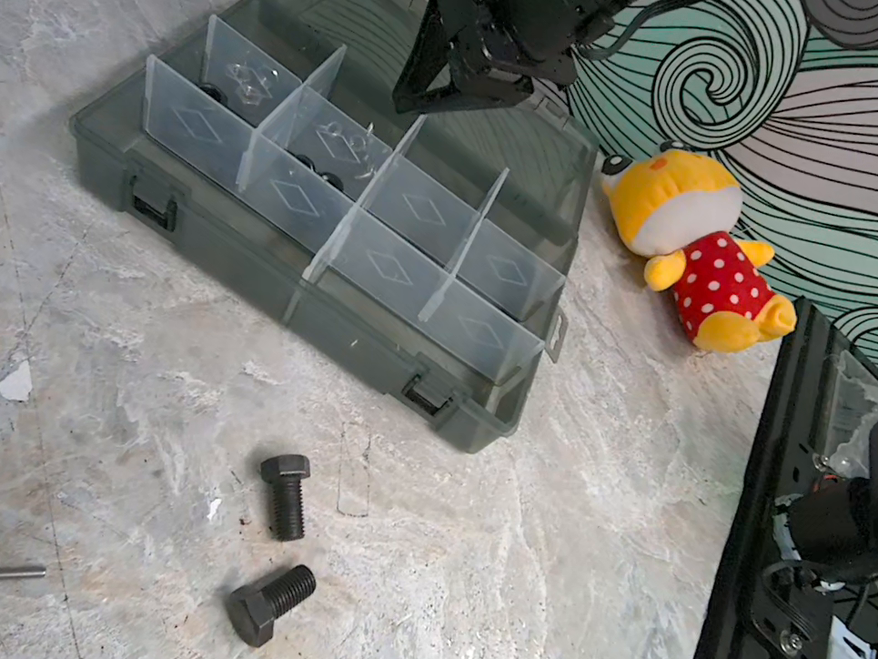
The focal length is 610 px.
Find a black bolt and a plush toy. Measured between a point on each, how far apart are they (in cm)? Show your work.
Black bolt: at (257, 603), depth ≈ 28.4 cm
Plush toy: at (676, 193), depth ≈ 52.6 cm
Offset in the image plane ≈ 38.5 cm
Depth offset = 52.6 − 28.4 = 24.2 cm
Straight-line distance = √(offset in the image plane² + depth offset²) = √(38.5² + 24.2²) = 45.5 cm
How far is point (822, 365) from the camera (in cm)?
62.8
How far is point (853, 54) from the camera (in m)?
0.556
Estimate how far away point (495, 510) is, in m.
0.389
